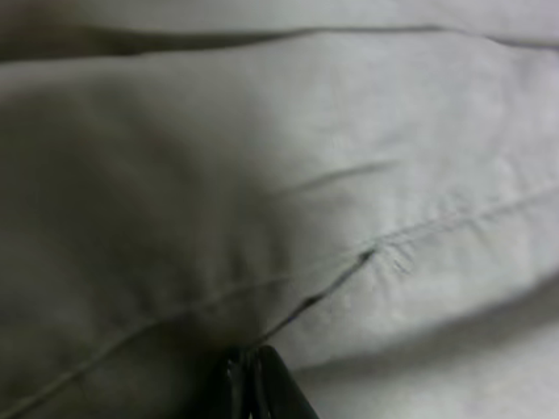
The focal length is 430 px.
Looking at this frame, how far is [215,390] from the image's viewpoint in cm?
7.0

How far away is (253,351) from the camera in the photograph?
4.13 inches

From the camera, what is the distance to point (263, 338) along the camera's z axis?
0.348 feet

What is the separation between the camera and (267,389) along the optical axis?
0.233 feet

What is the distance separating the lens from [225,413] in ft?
0.21

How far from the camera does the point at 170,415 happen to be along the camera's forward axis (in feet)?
0.30

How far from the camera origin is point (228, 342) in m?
0.10

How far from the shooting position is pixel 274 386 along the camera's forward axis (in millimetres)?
71
